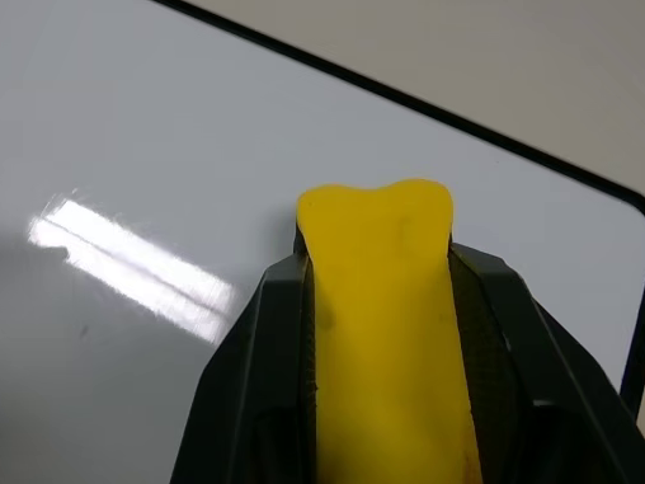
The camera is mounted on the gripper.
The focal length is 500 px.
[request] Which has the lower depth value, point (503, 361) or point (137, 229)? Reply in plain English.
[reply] Of point (503, 361) and point (137, 229), the lower depth value goes to point (503, 361).
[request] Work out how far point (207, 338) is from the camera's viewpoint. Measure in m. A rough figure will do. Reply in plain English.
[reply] The distance from the camera to point (207, 338) comes out to 0.11m.
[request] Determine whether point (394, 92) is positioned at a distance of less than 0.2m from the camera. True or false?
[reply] true
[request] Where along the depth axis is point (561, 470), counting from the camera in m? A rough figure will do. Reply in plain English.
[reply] By my estimate, point (561, 470) is 0.06m from the camera.
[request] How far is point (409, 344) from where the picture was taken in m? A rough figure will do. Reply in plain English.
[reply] From where the picture was taken, point (409, 344) is about 0.09m away.
